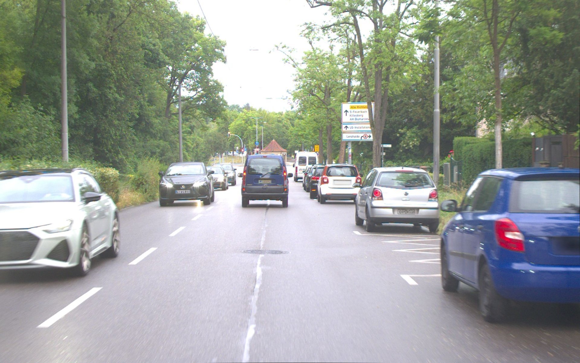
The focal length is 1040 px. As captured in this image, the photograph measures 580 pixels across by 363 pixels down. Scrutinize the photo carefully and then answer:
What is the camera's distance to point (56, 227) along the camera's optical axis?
13.9 m

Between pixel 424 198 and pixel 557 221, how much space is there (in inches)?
521

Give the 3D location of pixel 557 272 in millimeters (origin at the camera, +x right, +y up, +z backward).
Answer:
(2442, -852, -9371)

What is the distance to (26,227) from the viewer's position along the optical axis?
45.2ft

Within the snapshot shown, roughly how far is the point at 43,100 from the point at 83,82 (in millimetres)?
3893

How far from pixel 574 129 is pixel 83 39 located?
3672 centimetres

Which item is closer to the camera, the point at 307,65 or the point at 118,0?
the point at 118,0

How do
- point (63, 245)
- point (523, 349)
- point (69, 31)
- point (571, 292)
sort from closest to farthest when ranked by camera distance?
1. point (523, 349)
2. point (571, 292)
3. point (63, 245)
4. point (69, 31)

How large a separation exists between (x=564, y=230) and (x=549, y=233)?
14cm

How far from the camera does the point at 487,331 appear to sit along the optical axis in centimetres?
950

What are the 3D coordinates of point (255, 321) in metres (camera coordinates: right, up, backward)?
(-0.31, -1.37, -9.91)

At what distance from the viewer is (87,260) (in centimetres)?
1409

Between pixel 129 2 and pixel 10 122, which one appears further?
pixel 129 2

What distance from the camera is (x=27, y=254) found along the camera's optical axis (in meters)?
13.9

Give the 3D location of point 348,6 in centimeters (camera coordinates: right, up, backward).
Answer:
(281, 785, -4779)

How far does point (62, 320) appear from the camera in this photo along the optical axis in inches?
394

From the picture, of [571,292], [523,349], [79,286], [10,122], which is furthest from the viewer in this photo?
[10,122]

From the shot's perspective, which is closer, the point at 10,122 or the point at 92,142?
the point at 10,122

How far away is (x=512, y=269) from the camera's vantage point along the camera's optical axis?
9.54 meters

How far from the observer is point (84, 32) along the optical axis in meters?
57.6

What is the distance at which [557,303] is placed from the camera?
9.43m

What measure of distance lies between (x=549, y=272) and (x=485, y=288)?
3.75 feet

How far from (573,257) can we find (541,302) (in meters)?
0.50
